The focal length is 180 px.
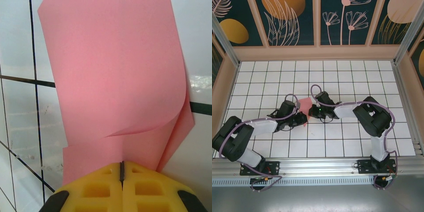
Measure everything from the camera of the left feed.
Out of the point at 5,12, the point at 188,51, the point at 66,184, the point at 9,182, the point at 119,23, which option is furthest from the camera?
the point at 9,182

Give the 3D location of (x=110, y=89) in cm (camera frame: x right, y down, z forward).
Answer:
(0.2, -0.9, 9.5)

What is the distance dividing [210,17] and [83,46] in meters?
0.070

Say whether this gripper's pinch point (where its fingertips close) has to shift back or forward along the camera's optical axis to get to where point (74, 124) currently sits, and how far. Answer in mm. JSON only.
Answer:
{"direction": "forward", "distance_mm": 33}

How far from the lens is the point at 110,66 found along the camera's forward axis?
93 millimetres

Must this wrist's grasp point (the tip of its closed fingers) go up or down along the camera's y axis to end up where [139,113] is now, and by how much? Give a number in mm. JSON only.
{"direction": "up", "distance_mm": 32}

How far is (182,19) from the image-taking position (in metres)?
0.064

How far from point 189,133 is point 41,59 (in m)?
0.126

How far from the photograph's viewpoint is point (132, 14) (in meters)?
0.079

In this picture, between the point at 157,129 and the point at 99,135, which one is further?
the point at 99,135

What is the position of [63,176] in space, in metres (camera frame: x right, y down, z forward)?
(-0.034, 0.055, 0.139)

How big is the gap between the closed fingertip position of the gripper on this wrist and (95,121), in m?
0.034

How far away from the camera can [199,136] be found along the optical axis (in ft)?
0.212

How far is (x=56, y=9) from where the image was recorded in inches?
4.78

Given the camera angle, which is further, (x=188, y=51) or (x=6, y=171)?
(x=6, y=171)

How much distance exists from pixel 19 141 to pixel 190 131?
203 millimetres

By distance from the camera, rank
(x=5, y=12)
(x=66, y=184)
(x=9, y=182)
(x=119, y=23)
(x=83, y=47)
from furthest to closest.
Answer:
(x=9, y=182) → (x=5, y=12) → (x=66, y=184) → (x=83, y=47) → (x=119, y=23)

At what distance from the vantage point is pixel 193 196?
56mm

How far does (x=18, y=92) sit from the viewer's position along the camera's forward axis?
0.639 feet

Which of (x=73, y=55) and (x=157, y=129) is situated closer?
(x=157, y=129)

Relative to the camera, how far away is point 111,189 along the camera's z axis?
65 millimetres

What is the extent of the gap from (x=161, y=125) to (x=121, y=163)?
0.093 feet

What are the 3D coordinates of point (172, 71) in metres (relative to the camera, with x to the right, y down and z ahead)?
(0.027, -0.014, 0.069)

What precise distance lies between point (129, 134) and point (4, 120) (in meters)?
0.218

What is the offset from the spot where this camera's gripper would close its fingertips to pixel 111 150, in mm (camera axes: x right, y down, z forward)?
(-5, -10, 7)

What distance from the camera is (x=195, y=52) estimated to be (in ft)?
0.203

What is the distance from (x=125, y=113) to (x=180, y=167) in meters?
0.036
